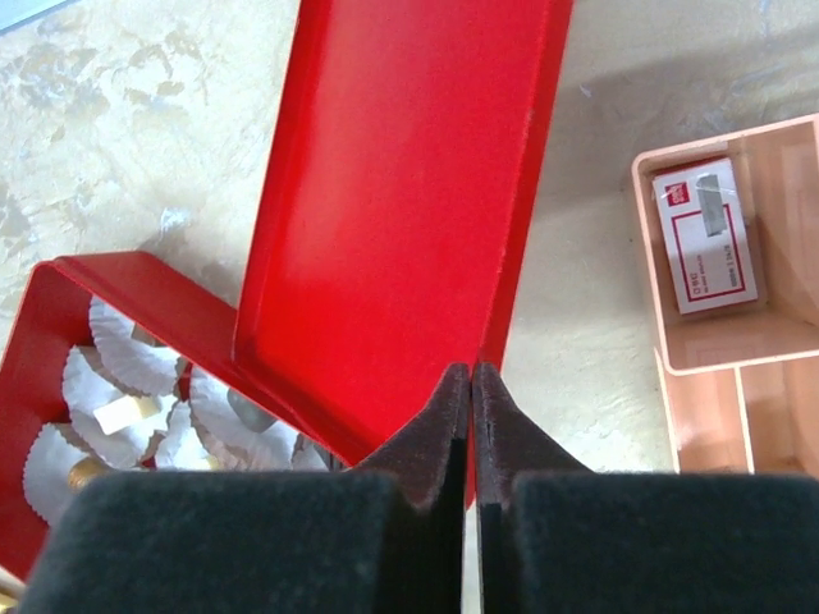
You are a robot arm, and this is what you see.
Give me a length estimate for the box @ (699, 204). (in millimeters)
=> 68 mm
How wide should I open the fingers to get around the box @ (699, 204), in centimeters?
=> 3.6 cm
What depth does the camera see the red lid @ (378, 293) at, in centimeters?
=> 24.8 cm
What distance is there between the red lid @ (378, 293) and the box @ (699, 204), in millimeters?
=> 158 mm
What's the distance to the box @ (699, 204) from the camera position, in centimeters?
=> 26.5 cm
